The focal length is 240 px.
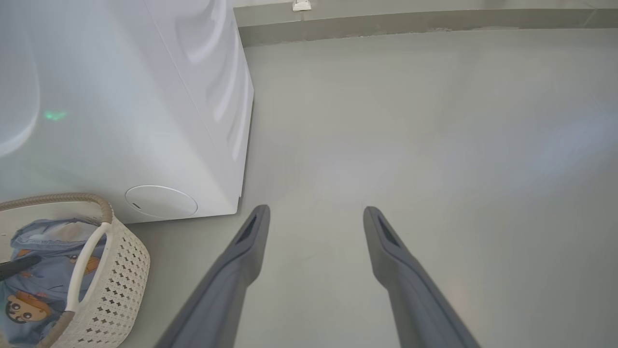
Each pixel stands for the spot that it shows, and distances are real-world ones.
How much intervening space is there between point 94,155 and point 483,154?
658 millimetres

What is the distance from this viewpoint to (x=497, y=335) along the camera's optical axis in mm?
299

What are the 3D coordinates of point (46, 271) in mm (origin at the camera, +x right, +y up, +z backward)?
(-387, -147, -330)

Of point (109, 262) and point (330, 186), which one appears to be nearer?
point (109, 262)

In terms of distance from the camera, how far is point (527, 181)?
0.43 m

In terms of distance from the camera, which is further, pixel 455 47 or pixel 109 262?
pixel 455 47

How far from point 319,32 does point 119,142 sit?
75.5cm

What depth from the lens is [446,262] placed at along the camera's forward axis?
0.36 m

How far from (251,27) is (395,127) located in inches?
23.73

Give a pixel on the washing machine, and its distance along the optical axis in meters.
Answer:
[145,120], 0.256 meters

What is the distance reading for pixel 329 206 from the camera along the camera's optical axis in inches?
17.33

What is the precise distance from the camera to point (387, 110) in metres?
0.59

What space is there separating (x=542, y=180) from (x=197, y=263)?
2.123 feet

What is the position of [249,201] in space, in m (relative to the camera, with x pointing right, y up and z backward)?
(-0.112, -0.057, -0.463)

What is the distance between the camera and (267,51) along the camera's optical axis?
2.723ft

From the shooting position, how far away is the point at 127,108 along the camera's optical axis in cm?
24.3

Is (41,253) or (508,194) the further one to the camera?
(508,194)

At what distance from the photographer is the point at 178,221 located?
1.486ft
